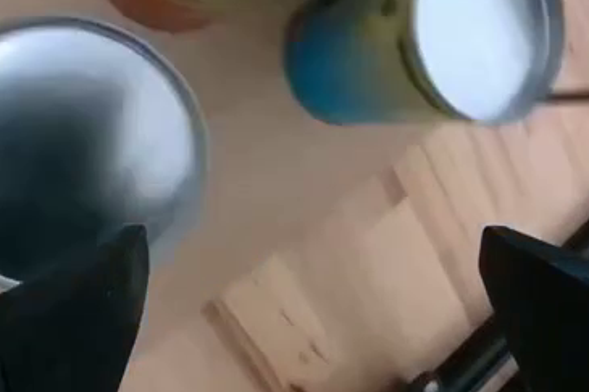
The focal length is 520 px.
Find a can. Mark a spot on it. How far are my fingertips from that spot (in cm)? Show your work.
Where the fingertips would meet: pixel (324, 244), depth ~ 10.9 cm
Can: pixel (426, 44), depth ~ 16.5 cm
Ahead = object depth - fingertip depth = 16.5 - 10.9 = 5.6 cm
Right of the fingertips ~ 3.8 cm
Down from the fingertips ~ -5.4 cm
Straight-line distance = sqrt(ahead**2 + right**2 + down**2) = sqrt(5.6**2 + 3.8**2 + (-5.4)**2) = 8.7 cm
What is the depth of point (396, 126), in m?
0.28
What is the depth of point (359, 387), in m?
0.33
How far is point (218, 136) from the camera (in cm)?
23.8
